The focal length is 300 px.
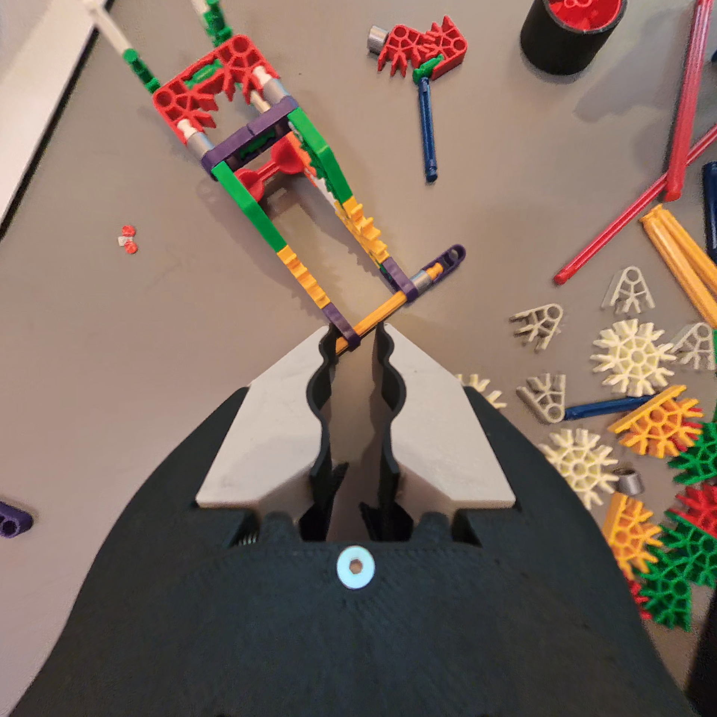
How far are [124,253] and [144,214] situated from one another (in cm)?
2.3

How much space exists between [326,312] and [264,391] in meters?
0.06

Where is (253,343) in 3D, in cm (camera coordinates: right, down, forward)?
(-5.4, -0.8, 15.4)

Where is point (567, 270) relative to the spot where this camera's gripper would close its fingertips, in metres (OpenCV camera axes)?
(0.105, -0.029, 0.000)

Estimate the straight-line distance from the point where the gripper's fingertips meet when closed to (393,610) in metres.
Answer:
0.12

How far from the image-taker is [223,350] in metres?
0.15

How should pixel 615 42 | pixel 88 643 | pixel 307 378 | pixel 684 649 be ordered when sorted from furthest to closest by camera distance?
1. pixel 615 42
2. pixel 684 649
3. pixel 307 378
4. pixel 88 643

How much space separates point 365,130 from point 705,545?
0.27m

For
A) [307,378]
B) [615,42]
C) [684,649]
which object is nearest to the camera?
[307,378]

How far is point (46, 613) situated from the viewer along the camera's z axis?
14.2 centimetres

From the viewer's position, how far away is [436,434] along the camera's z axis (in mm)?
78

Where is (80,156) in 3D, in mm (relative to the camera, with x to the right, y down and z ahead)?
(-148, -108, 160)

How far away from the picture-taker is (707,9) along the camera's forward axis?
0.16 m

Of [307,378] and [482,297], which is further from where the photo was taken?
[482,297]

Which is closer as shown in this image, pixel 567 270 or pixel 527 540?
pixel 527 540

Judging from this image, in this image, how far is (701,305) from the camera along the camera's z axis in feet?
0.51

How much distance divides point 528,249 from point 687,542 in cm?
15.9

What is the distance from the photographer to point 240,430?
0.08 metres

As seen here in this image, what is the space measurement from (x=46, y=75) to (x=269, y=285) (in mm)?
163

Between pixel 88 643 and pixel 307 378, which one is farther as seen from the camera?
pixel 307 378

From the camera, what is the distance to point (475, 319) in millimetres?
156

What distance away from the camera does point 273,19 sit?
0.550ft

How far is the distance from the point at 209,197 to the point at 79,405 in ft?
0.41

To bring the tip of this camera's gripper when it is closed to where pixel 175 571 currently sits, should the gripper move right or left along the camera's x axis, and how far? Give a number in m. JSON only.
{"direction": "left", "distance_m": 0.032}

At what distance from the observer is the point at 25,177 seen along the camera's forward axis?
0.521ft

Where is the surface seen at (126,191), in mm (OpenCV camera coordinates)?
(-122, -89, 159)

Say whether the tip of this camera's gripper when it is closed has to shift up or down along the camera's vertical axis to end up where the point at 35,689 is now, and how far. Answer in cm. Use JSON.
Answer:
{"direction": "down", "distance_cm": 6.0}
